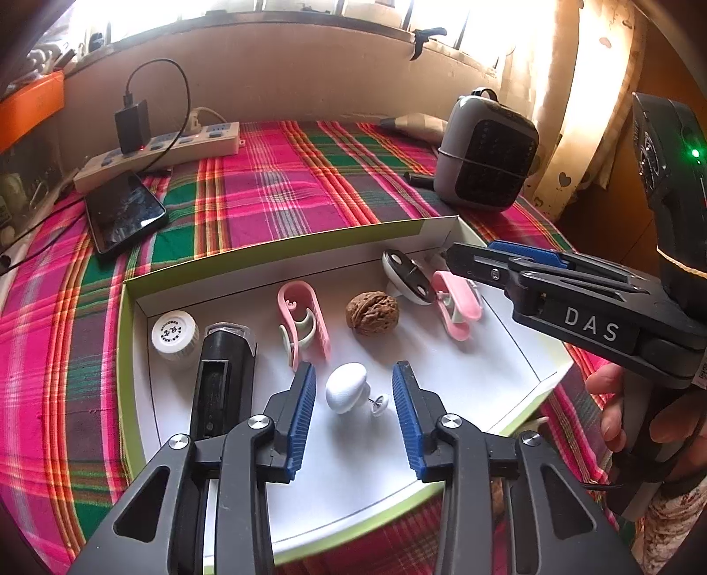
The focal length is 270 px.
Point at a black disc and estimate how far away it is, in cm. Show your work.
Pixel: (408, 277)
Opposite edges: (386, 250), (429, 304)
Size in the image = √((429 - 386)² + (304 - 250)²) = 69 px
True size ≈ 4.5 cm
Distance from the camera = focal length · true size / size in the image = 270 · 4.5 / 69 = 17.6 cm
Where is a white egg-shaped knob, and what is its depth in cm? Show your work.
Pixel: (347, 387)
Opposite edges: (325, 392), (368, 384)
Size in the image = √((368 - 325)² + (392 - 384)²) = 44 px
True size ≈ 2.0 cm
Distance from the camera = focal length · true size / size in the image = 270 · 2.0 / 44 = 12.3 cm
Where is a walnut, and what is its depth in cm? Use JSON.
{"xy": [372, 313], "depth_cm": 14.4}
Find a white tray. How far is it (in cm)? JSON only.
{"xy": [507, 375], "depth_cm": 16.1}
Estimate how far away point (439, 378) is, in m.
0.152
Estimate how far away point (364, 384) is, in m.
0.119
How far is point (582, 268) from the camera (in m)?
0.122
